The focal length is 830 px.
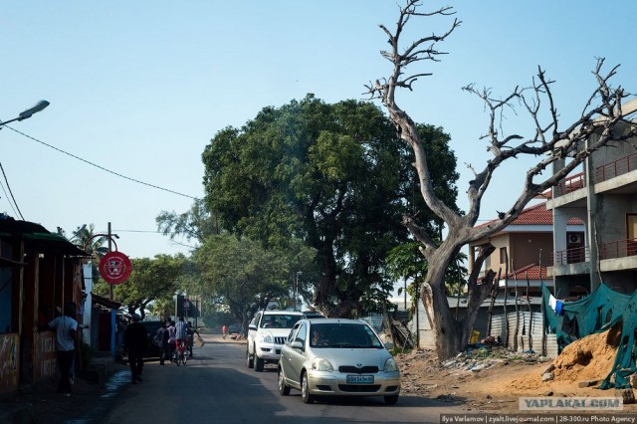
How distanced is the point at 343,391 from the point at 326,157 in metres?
31.6

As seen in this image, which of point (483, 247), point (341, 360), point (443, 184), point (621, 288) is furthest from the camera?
point (443, 184)

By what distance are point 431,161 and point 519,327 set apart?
931 inches

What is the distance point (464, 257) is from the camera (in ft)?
115

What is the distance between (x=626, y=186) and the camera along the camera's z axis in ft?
109

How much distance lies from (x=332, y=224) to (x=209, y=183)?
880 cm

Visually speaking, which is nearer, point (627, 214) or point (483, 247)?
point (483, 247)

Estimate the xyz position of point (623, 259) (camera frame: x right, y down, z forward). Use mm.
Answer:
(11937, 1850, 32625)

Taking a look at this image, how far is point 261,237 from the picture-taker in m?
49.7

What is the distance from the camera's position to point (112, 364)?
26484mm

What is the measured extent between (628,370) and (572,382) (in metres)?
1.79

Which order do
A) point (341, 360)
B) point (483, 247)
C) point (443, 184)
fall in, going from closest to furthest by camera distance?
point (341, 360) → point (483, 247) → point (443, 184)

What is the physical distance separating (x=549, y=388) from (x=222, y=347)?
4081 centimetres

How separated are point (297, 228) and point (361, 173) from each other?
191 inches

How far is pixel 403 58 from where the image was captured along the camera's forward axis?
28.3 meters

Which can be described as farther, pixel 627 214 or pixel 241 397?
pixel 627 214

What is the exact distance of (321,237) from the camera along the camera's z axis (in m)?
49.9

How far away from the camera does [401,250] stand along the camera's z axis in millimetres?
36281

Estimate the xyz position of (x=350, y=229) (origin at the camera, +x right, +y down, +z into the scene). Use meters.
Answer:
(1.89, 1.02, 48.72)

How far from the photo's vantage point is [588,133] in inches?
1005

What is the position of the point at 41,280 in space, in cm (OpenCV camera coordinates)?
(-722, 178, 2172)

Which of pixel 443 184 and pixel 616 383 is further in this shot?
pixel 443 184

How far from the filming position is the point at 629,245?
3434 cm
